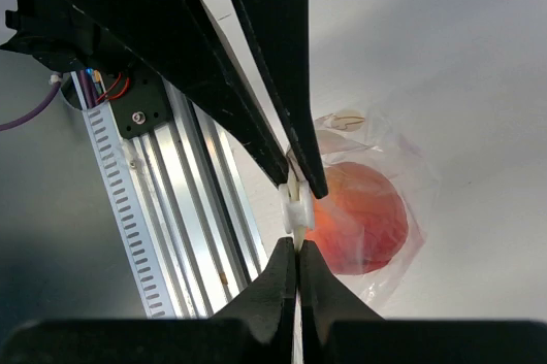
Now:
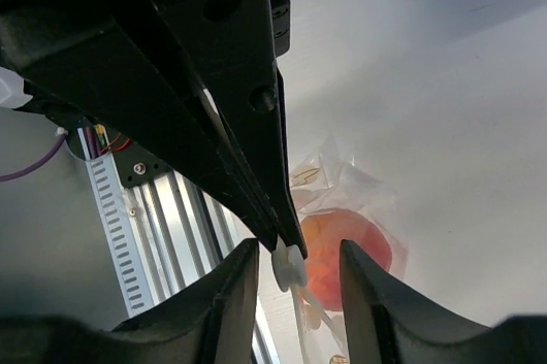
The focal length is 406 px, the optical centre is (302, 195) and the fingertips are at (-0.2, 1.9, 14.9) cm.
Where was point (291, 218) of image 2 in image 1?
[313, 143]
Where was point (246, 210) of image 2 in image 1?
[249, 135]
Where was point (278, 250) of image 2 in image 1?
[288, 184]
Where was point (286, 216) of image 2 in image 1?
[307, 140]
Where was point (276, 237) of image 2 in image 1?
[286, 170]
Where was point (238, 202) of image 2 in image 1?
[241, 123]
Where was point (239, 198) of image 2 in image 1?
[242, 118]
